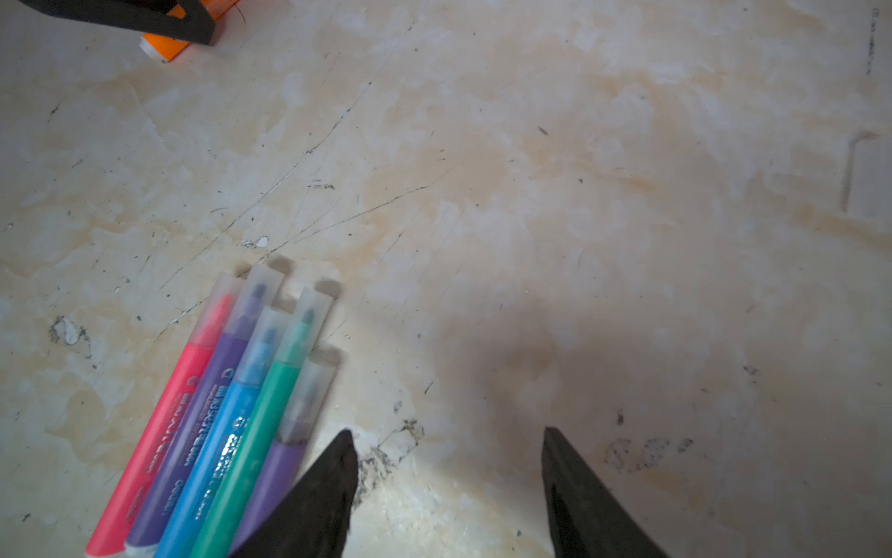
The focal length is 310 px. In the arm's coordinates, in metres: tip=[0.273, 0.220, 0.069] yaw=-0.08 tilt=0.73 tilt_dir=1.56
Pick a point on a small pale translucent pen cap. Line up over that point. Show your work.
Small pale translucent pen cap: at (317, 373)
Where the gripper would land: (458, 420)
Gap right in the image ≈ -0.071 m
Gap up in the image ≈ 0.020 m
Image right, in the arm's axes = (cos(yaw), sin(yaw)) = (cos(-0.08), sin(-0.08)) = (0.997, -0.080)
Image up, in the arm's axes = (-sin(yaw), cos(yaw)) = (0.080, 0.997)
Move = gap right × image right + gap up × image up = -0.071 × (0.997, -0.080) + 0.020 × (0.080, 0.997) = (-0.069, 0.026) m
Goal = tip + move = (0.273, 0.220) + (-0.069, 0.026) = (0.204, 0.246) m
Distance to move = √((-0.069)² + 0.026²) = 0.074 m
Lined up before moving (within 0.02 m)? 0.074 ≥ 0.02, so no
